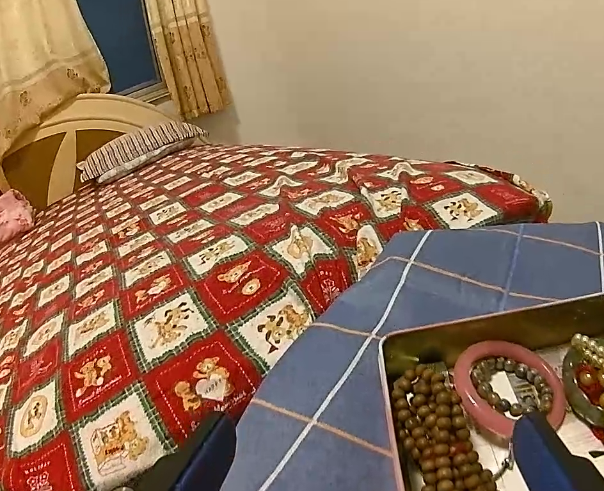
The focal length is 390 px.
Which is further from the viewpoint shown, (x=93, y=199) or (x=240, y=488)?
(x=93, y=199)

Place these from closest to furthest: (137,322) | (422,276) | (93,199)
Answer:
(422,276)
(137,322)
(93,199)

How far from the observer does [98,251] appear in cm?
74.0

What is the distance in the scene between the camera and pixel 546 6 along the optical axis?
0.972 metres

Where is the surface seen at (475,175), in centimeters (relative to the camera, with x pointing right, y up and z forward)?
(28.4, 12.5, 61.0)

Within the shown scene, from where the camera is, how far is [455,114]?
1.507m

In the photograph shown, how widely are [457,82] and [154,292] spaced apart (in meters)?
1.448

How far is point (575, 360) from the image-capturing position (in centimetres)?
20.0

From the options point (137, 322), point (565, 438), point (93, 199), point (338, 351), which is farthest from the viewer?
point (93, 199)

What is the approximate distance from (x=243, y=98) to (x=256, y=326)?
7.188 feet

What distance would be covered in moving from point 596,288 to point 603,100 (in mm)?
1115

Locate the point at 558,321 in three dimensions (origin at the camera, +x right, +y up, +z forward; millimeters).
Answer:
(177, -49, 227)

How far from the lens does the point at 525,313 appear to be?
22.6 centimetres

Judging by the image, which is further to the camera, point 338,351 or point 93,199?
point 93,199

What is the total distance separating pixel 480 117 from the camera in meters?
1.414

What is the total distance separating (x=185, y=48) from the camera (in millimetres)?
1928

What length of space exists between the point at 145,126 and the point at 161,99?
198 mm

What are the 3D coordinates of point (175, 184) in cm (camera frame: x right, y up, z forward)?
(-37.1, 18.4, 110.4)

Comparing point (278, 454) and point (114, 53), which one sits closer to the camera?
point (278, 454)

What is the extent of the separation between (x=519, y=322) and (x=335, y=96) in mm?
2046

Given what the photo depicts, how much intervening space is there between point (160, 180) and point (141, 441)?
1093mm

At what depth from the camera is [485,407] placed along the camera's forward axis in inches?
7.43

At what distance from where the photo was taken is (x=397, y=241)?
1.256 feet
